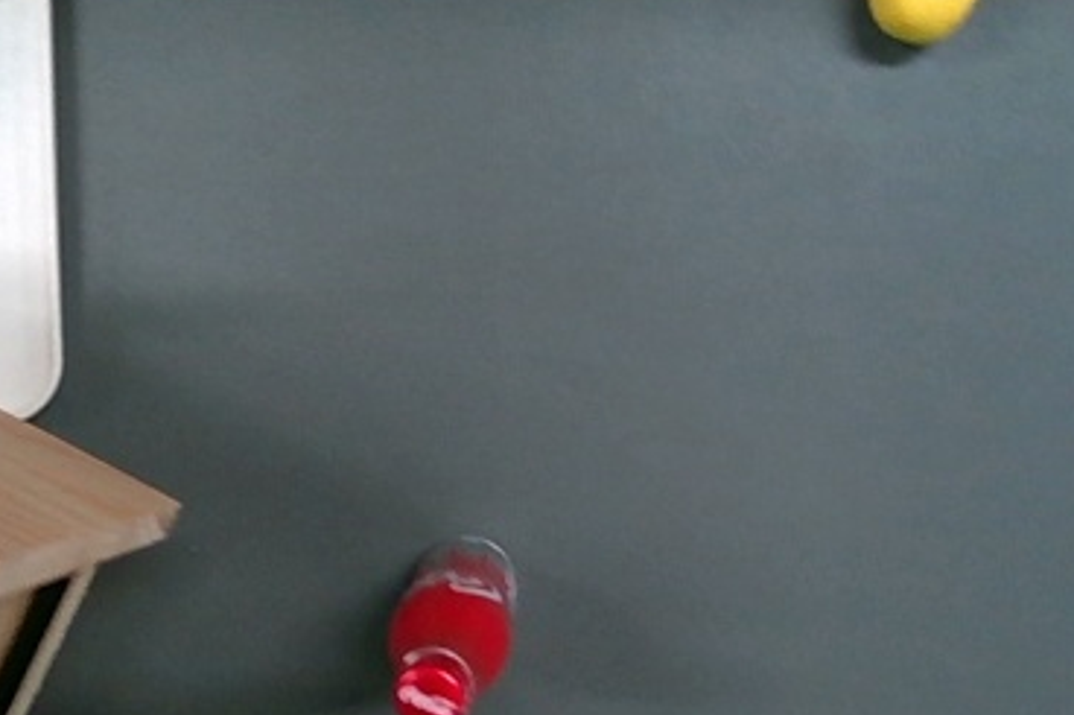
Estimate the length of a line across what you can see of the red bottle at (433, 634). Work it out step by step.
Physical size ≈ 5.5 cm
Opposite edges: (389, 634), (512, 634)
Apparent size = 512 - 389 = 123 px
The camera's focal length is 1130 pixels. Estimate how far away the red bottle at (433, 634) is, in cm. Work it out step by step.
Distance from the camera = focal length * physical size / apparent size = 1130 * 5.5 / 123 = 50.5 cm
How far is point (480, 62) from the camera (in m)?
0.565
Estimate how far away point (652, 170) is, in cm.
56.8
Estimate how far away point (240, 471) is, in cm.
60.0
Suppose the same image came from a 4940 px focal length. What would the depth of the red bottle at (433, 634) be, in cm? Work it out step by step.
Distance from the camera = focal length * physical size / apparent size = 4940 * 5.5 / 123 = 220.9 cm
